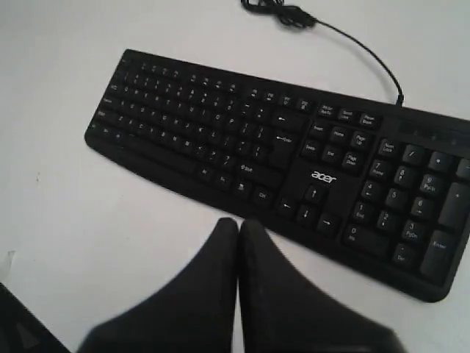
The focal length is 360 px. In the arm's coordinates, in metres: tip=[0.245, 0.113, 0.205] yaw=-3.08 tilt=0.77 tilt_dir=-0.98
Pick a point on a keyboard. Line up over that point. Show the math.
Keyboard: at (360, 179)
Going straight down, the gripper lands at: (344, 269)
Offset right in the picture ≈ 0.020 m
Offset up in the picture ≈ 0.072 m
Picture right, in the arm's axes = (cos(yaw), sin(yaw)) = (cos(-3.08), sin(-3.08)) = (-0.998, -0.062)
Picture up, in the arm's axes = (-sin(yaw), cos(yaw)) = (0.062, -0.998)
Move = offset right × picture right + offset up × picture up = 0.020 × (-0.998, -0.062) + 0.072 × (0.062, -0.998) = (-0.015, -0.073) m
Target = tip + move = (0.245, 0.113) + (-0.015, -0.073) = (0.230, 0.040) m
Distance to move = √((-0.015)² + (-0.073)²) = 0.075 m
Lined up to begin with (within 0.02 m)? 0.075 ≥ 0.02, so no
